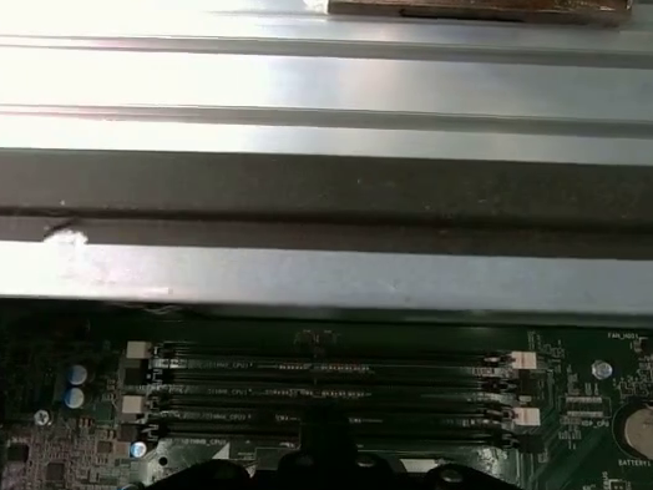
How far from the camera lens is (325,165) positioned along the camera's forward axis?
6.1 centimetres

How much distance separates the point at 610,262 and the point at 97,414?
196 millimetres

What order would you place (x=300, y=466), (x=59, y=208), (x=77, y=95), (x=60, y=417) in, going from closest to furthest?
(x=59, y=208), (x=300, y=466), (x=60, y=417), (x=77, y=95)

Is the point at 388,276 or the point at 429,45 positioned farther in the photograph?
the point at 429,45

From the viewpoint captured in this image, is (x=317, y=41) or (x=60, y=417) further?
(x=317, y=41)

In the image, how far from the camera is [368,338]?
8.17 inches

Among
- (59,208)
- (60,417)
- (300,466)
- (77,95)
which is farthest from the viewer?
(77,95)

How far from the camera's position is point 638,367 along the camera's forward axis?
21.3 cm

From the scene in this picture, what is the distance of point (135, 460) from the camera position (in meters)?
0.191

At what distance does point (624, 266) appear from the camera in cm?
6.3

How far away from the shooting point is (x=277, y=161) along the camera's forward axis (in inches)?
2.40

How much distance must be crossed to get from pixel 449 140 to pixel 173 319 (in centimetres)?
16.2

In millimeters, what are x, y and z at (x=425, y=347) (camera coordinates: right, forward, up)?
(41, 208, -43)

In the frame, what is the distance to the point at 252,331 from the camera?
206mm

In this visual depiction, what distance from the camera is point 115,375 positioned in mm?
198

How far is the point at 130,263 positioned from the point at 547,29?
284 mm

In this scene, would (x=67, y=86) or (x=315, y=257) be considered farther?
(x=67, y=86)

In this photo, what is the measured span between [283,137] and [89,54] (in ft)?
0.380

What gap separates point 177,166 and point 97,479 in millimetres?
181

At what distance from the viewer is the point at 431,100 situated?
0.262 metres

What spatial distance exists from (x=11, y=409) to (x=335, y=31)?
239 mm

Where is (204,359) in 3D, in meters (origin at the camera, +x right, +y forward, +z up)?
(-0.050, 0.200, -0.047)

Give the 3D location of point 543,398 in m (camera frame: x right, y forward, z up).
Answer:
(0.090, 0.208, -0.064)
